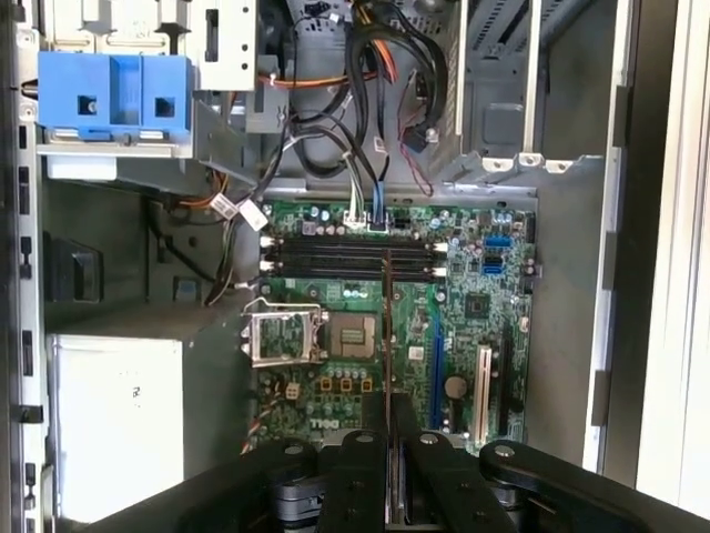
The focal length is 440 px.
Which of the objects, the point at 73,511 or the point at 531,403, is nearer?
the point at 73,511

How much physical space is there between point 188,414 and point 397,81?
0.309 metres

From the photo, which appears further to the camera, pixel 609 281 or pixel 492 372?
pixel 492 372

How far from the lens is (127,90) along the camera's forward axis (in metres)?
0.239

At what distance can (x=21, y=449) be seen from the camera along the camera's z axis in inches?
9.99

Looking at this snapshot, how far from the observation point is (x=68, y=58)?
0.762 ft

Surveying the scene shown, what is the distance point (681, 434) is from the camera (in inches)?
16.09

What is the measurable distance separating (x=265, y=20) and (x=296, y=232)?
0.549ft

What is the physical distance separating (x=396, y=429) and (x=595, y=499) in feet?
0.183

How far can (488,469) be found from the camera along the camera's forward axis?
10.5 centimetres

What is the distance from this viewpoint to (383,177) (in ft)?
1.235

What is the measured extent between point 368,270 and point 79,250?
218mm

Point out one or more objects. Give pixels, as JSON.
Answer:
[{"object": "ram", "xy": [387, 321]}]

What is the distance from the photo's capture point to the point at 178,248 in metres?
0.405

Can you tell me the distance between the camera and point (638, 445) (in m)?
0.238

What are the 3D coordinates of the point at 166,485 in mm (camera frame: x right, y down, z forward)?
(-115, 130, 264)

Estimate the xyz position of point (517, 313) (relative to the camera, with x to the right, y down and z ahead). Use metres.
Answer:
(0.144, 0.038, 0.389)

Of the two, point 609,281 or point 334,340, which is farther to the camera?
point 334,340
